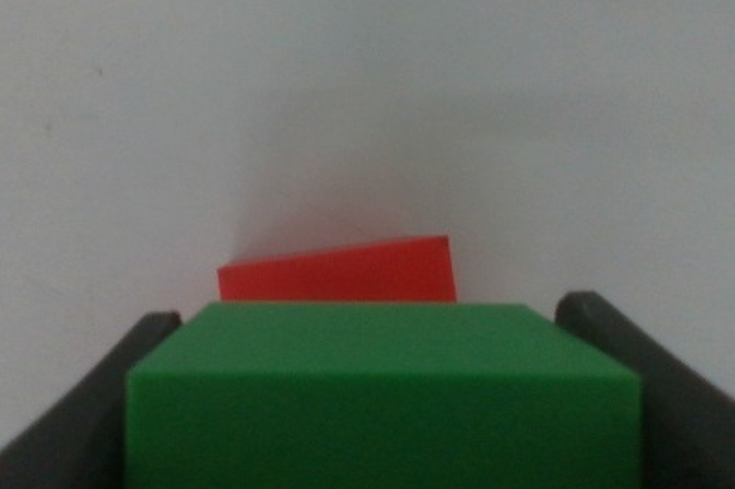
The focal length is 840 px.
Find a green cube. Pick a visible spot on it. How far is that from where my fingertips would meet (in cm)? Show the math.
Where the fingertips would meet: pixel (389, 361), depth ≈ 11.9 cm
Green cube: pixel (293, 395), depth ≈ 9.1 cm
Ahead = object depth - fingertip depth = 9.1 - 11.9 = -2.8 cm
Right of the fingertips ≈ -1.1 cm
Down from the fingertips ≈ -0.3 cm
Total distance = √(ahead² + right² + down²) = √((-2.8)² + (-1.1)² + (-0.3)²) = 3.0 cm
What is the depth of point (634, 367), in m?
0.094
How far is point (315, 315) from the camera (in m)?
0.130
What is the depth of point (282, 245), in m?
0.226
